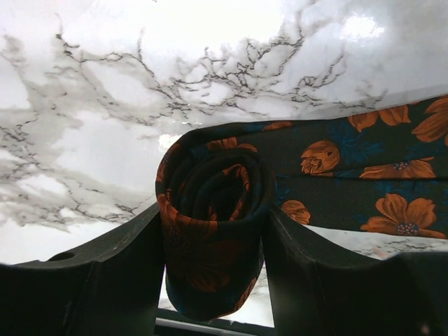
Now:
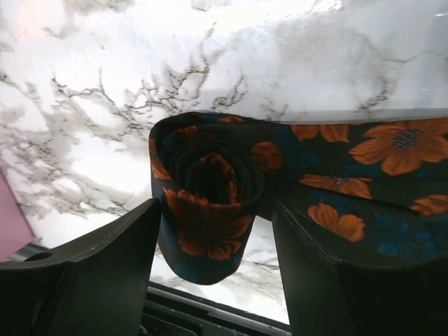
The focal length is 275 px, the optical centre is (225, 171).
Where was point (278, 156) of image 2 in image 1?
moved
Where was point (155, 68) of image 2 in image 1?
[231, 34]
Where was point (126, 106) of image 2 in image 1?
[172, 79]
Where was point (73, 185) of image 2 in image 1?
[54, 186]
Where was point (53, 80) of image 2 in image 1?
[58, 36]
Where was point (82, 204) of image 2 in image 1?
[64, 210]
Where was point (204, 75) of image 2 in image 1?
[294, 48]
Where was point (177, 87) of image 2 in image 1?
[254, 61]
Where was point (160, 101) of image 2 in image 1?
[226, 76]
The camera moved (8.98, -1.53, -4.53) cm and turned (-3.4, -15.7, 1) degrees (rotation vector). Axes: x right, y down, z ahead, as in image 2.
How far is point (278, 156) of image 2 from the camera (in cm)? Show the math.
Match in image 1: it moved, so can't triangulate
Estimated depth ≈ 16.6 cm
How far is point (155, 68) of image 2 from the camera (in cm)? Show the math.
Match in image 1: (231, 34)
Lens distortion: small
Corrected for the turn = (231, 34) rotated by (3.4, 15.7, -1) degrees = (308, 5)
Parallax in x = 308 - 155 = 153 px
Pixels from centre = 308 - 225 = 83 px
Depth = (focal length · move right - pixels from centre · move ahead) / parallax = (275 · 8.98 - 83 · (-4.53)) / 153 = (2469.5 - (-375.99)) / 153 = 2845.49 / 153 = 18.6 cm
